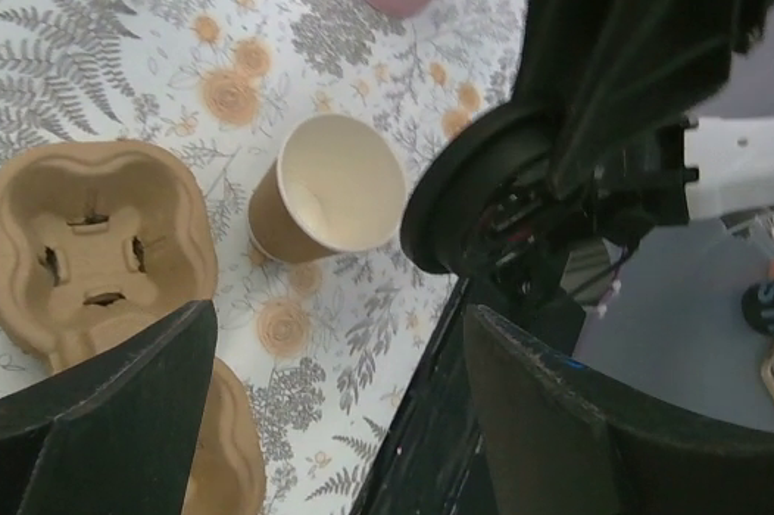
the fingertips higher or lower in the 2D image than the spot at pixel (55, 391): higher
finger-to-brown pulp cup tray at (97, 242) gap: 216 mm
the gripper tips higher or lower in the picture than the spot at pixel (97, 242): lower
